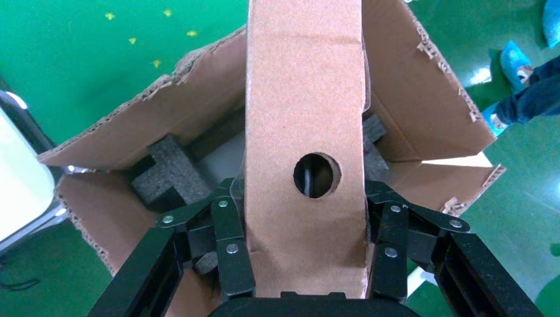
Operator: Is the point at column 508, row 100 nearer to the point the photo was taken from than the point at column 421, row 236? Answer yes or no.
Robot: No
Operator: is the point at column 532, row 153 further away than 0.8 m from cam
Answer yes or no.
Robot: Yes
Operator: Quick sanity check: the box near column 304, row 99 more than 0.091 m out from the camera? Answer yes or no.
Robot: Yes
